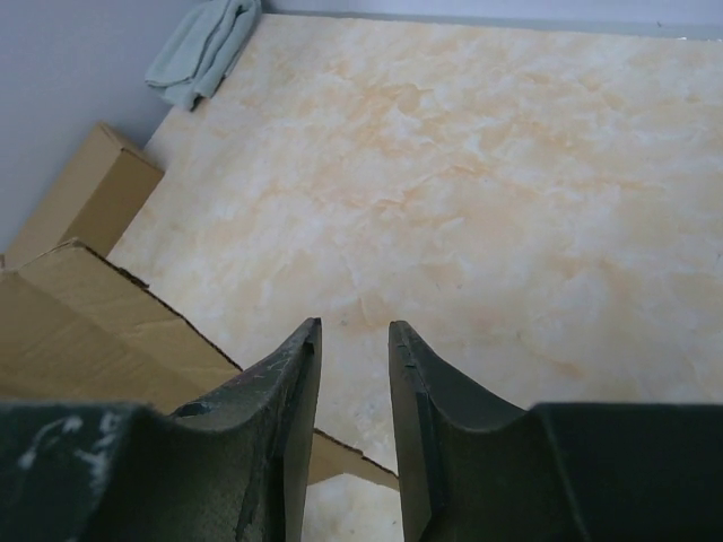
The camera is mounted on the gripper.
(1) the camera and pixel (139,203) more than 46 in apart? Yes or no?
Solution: no
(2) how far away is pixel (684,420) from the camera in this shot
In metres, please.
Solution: around 0.034 m
